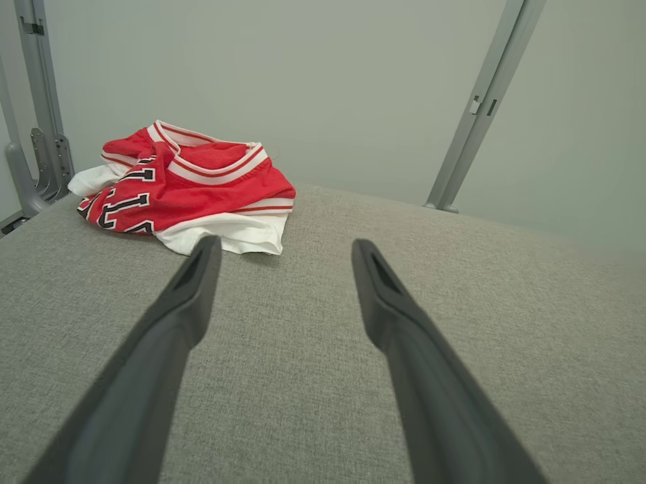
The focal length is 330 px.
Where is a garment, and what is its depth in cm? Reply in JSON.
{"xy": [185, 185], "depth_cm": 31.3}
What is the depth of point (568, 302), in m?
0.301
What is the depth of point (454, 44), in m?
0.585
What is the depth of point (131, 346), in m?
0.069
